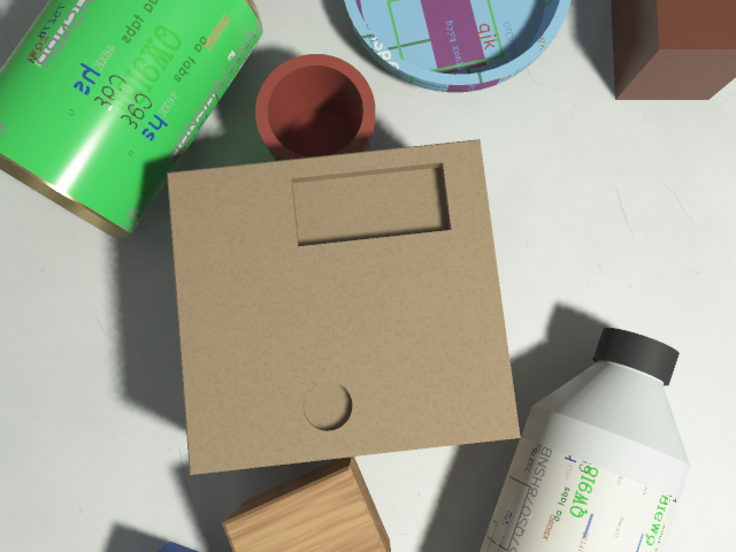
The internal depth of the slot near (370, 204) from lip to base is 6 mm.
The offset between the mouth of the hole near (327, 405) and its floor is 4 mm.
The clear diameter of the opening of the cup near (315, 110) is 38 mm.
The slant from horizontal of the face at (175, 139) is 80°.
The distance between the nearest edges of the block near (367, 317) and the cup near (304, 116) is 4 mm.
